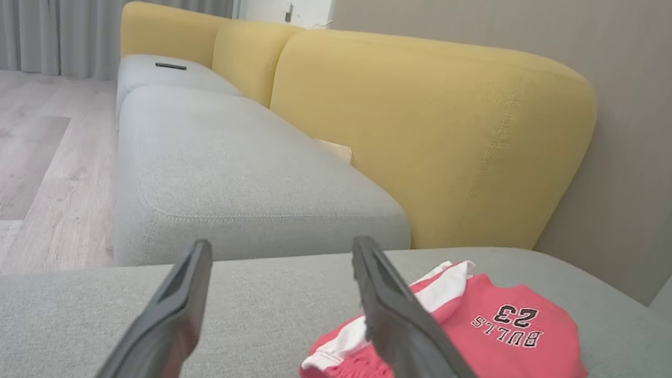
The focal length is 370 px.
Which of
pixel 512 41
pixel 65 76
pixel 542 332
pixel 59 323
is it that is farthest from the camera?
pixel 65 76

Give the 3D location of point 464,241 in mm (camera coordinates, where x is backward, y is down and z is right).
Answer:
(-802, 111, 265)

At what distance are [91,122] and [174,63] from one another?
572 millimetres

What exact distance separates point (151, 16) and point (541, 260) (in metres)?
2.683

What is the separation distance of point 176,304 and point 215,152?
0.718 m

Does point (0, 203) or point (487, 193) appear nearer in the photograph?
point (487, 193)

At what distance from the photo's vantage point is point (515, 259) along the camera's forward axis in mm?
627

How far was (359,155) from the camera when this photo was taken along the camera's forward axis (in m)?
1.035

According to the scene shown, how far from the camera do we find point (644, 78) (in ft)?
2.645

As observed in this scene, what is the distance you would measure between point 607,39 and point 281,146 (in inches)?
29.04

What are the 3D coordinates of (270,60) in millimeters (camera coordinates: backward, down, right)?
(-1628, -565, -289)

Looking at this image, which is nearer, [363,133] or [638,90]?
[638,90]

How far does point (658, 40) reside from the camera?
2.591ft

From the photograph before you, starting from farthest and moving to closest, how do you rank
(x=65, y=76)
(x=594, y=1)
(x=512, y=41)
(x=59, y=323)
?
(x=65, y=76), (x=512, y=41), (x=594, y=1), (x=59, y=323)

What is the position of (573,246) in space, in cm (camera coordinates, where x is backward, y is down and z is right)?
(-88.7, 13.2, 53.1)

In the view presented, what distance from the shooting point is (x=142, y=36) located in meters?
2.402

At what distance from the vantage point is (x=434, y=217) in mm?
808

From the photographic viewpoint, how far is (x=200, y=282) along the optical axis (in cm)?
8.4

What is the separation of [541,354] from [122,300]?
0.351 meters

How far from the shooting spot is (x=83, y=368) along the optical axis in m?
0.216

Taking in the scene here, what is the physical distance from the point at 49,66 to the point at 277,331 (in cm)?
361.5

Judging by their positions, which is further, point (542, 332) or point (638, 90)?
point (638, 90)

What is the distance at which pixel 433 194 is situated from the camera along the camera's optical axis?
0.808 m
